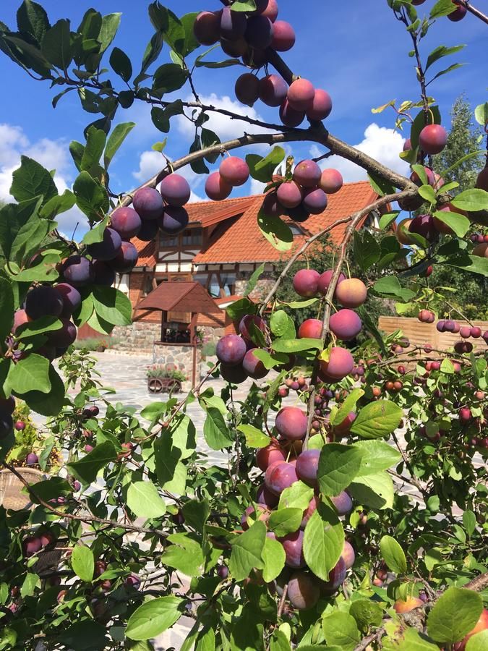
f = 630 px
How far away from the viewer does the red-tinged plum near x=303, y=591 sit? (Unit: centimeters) 52.8
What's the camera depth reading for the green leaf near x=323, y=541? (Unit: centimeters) 49.8
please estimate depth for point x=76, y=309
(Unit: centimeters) 60.0
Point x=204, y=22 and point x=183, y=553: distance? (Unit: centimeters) 53.2
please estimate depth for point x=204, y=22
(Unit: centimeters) 67.1
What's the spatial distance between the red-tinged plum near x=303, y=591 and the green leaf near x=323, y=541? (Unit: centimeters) 6.2
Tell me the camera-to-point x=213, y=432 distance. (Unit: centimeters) 70.1
